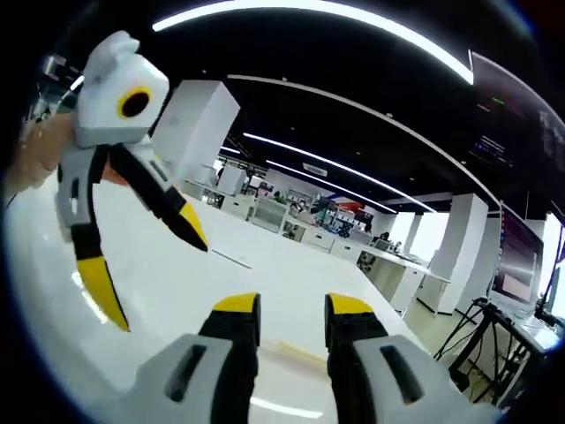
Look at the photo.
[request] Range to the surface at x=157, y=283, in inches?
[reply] 8.5 inches
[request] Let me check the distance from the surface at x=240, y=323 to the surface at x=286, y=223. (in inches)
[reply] 107.4 inches
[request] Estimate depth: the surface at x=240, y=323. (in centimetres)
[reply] 7.0 centimetres
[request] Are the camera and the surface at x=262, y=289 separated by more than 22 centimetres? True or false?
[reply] true
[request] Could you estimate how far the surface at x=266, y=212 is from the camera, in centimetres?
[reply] 240.3 centimetres
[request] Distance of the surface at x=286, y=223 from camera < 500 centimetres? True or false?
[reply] true
